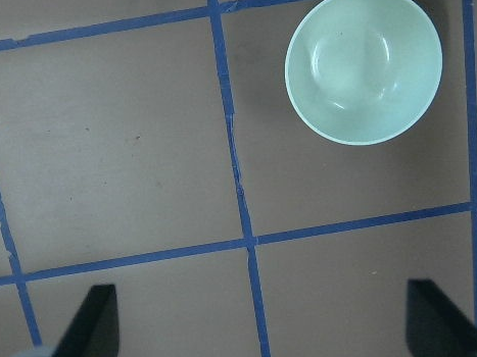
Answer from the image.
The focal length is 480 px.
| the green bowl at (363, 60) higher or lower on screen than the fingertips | higher |
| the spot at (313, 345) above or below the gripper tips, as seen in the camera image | below |
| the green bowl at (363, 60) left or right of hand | right |
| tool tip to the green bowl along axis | 30.6 centimeters |
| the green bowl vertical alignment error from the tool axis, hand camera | 8.3 centimeters up |
